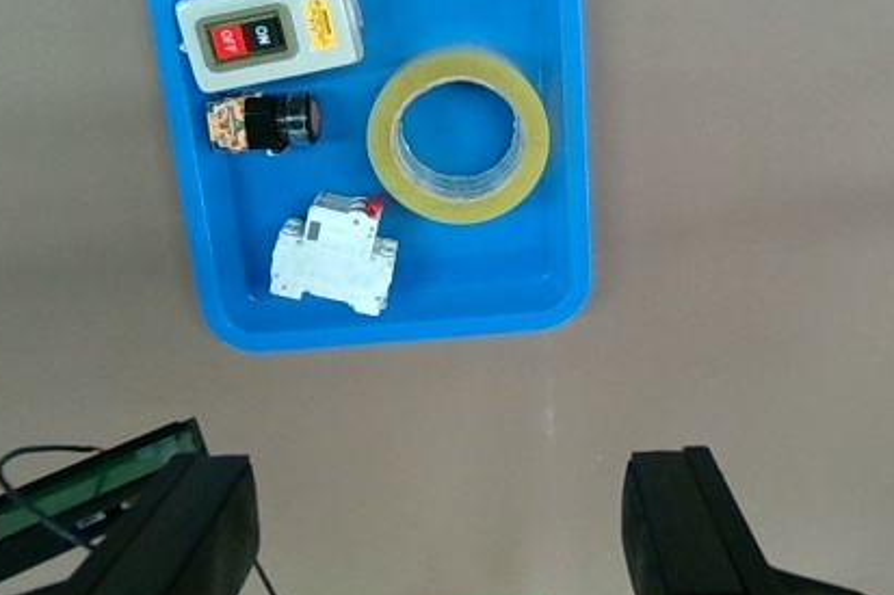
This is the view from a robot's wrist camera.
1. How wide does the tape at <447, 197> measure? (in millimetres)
Around 111 millimetres
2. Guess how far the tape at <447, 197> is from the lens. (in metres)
Around 0.535 metres
